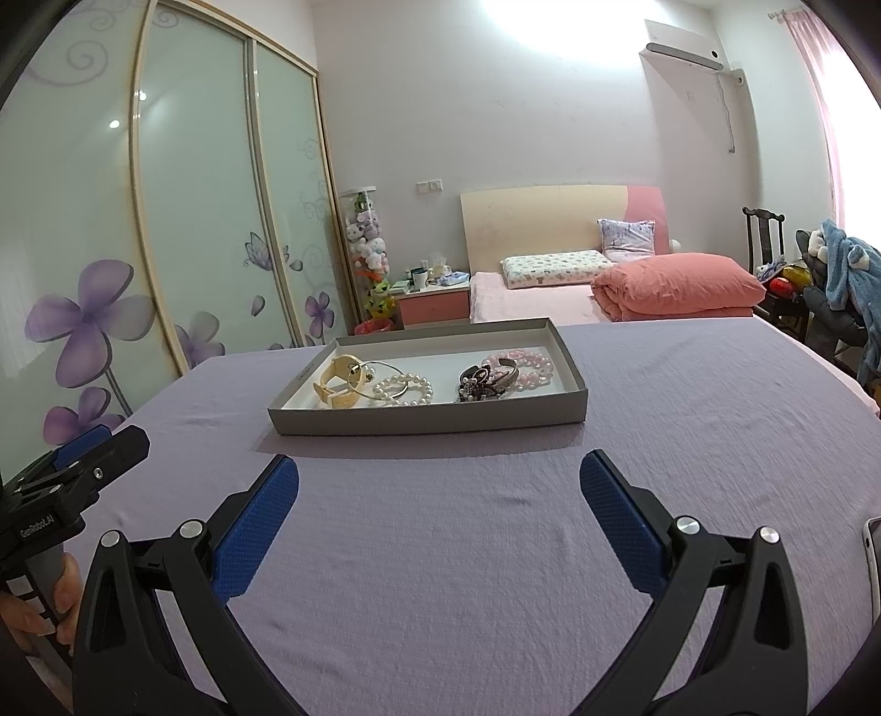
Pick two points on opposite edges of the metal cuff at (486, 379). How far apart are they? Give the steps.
True size ~ 6.7 cm
Edge pixels: (458, 385), (518, 374)
Size in the image = sqrt((518 - 458)**2 + (385 - 374)**2) = 61 px
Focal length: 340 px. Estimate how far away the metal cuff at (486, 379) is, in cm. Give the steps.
Distance = focal length * true size / size in the image = 340 * 6.7 / 61 = 37.3 cm
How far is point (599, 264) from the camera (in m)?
1.771
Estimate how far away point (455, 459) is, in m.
0.284
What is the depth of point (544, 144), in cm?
192.2
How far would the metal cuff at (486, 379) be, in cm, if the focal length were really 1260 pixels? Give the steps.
Distance = focal length * true size / size in the image = 1260 * 6.7 / 61 = 138.4 cm
